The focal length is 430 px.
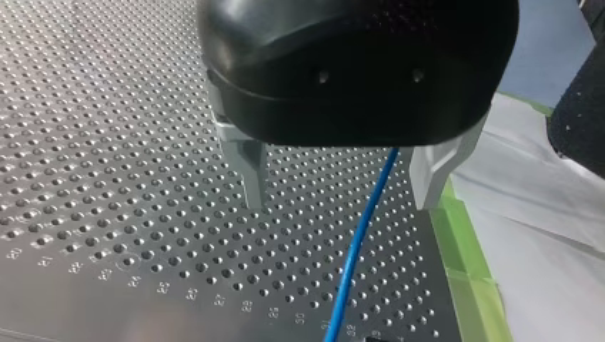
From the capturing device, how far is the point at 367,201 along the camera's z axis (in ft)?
1.49

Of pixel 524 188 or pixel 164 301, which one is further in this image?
pixel 524 188

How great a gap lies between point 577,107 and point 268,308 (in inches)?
27.16

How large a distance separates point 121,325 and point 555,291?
404 millimetres

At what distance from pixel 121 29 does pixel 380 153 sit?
38.9 centimetres

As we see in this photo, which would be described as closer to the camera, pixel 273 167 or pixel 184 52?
pixel 273 167

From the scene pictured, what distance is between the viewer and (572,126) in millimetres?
758

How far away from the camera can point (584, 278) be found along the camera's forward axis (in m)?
0.47

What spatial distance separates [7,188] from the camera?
1.092 ft

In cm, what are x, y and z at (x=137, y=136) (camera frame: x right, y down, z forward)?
(-16.8, -4.8, 43.1)

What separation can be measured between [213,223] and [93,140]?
0.474ft

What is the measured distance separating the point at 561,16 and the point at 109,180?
1.22 meters

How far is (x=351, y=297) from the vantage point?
35.1 cm

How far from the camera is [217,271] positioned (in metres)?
0.33

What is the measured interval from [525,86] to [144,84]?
2.728ft

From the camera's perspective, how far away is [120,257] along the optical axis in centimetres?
31.6

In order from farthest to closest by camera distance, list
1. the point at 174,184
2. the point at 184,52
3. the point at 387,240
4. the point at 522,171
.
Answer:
the point at 522,171 > the point at 184,52 > the point at 387,240 > the point at 174,184

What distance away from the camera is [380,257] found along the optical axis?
397 mm

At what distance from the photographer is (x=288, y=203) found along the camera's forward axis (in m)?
0.42

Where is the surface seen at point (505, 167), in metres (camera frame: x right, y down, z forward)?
(0.288, -0.025, 0.632)

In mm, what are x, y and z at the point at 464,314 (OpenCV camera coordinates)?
(135, 112, 374)

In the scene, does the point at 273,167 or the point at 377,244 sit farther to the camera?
the point at 273,167

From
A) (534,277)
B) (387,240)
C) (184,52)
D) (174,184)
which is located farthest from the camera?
(184,52)
